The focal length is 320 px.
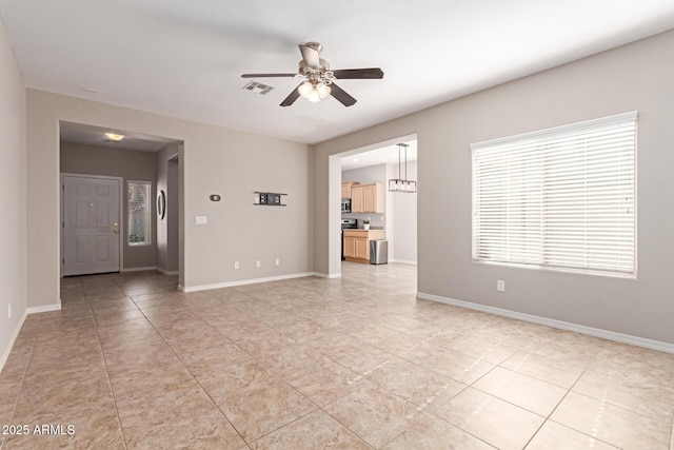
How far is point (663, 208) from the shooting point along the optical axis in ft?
9.39

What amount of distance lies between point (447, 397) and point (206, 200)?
482 centimetres

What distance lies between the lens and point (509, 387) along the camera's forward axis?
7.45 feet

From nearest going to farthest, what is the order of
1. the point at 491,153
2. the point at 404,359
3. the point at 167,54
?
the point at 404,359 < the point at 167,54 < the point at 491,153

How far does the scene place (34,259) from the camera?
4.14 metres

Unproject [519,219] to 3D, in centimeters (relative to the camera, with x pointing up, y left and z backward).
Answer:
(6, -218, -387)

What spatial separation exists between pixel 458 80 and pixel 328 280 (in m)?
4.12

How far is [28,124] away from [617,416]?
642 centimetres

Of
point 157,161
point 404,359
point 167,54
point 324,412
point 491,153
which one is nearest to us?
point 324,412

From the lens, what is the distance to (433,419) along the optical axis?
1.89m

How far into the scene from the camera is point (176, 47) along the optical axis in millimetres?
3133

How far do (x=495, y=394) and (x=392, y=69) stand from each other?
3186 millimetres

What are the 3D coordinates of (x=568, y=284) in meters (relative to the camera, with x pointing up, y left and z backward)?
(-0.62, -2.44, -3.43)

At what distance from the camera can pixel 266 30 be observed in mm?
2834

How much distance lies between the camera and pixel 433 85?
3967mm

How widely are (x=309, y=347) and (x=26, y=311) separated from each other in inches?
148

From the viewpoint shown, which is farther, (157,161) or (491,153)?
(157,161)

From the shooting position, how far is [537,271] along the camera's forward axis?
3670 millimetres

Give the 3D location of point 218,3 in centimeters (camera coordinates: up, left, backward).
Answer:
(171, 92, -251)

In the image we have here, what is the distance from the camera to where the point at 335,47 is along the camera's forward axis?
3137 millimetres

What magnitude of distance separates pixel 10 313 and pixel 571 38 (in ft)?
18.8

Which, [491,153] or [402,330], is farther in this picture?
[491,153]
